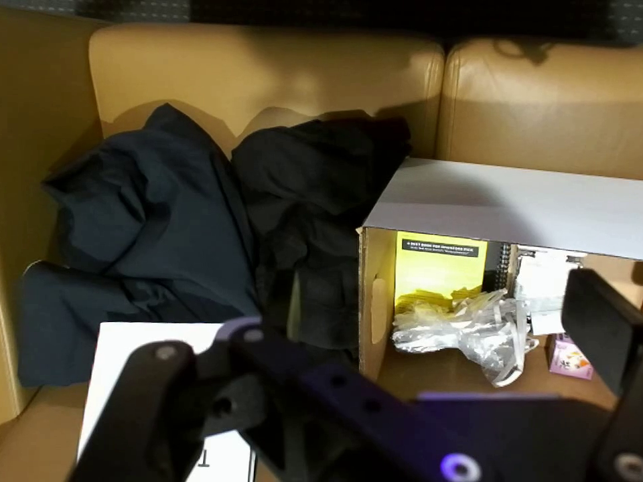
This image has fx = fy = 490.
Camera-to-spot at [619, 94] range? Report lengths in centimetres. In camera coordinates, the spot at [619, 94] has a depth of 67.1 centimetres.
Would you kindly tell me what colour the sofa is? Tan
Is the yellow book at [440, 264] nearer to the point the photo was taken from than the spot at [524, 441]? No
quick check: the spot at [420, 420] or the spot at [457, 144] closer to cam? In the comparison between the spot at [420, 420] and the spot at [457, 144], the closer to the camera is the spot at [420, 420].
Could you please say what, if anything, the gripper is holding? The gripper does not appear to be holding anything.
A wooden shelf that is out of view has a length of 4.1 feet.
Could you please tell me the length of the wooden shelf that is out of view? 4.1 feet
Which one is farther, camera-wise: the spot at [248, 144] or the box at [567, 201]? When the spot at [248, 144] and the box at [567, 201] are compared by camera distance, the farther is the spot at [248, 144].
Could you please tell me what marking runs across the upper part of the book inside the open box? A dark band with pale text
